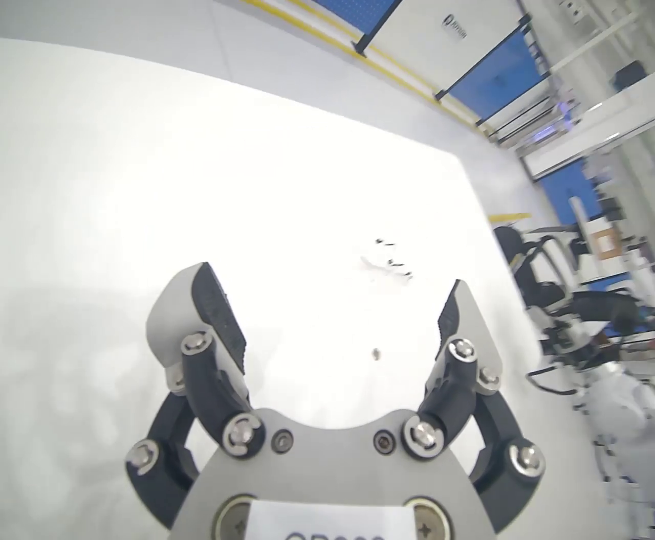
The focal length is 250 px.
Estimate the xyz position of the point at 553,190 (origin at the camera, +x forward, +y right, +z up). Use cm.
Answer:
(421.2, 399.8, 145.2)

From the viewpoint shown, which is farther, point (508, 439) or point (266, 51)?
point (266, 51)

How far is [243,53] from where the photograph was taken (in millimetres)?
1124

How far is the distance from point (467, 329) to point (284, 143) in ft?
0.94

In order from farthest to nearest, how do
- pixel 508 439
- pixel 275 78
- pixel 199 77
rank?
pixel 275 78 > pixel 199 77 > pixel 508 439

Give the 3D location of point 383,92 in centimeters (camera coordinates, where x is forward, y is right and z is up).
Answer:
(201.9, 41.9, 150.8)

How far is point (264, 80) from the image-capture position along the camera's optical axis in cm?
116.8

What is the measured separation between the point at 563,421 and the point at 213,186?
11.234 feet

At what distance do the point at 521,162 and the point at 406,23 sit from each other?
3834mm

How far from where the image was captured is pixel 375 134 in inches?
16.98

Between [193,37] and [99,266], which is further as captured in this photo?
[193,37]

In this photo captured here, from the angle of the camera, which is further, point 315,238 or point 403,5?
point 403,5

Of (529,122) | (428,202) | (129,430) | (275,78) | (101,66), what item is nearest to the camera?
(129,430)

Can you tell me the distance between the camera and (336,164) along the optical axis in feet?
1.11

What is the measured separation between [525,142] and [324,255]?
562.8 cm

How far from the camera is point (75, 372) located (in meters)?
0.13

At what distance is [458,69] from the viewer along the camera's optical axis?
96.36 inches

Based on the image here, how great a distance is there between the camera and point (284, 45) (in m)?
1.35

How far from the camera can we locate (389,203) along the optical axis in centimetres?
39.4

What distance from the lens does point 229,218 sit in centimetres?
22.0

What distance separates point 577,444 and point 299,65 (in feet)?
13.58

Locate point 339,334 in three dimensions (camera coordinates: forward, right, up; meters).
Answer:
(0.258, 0.007, -0.068)

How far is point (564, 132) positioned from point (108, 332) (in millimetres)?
5849
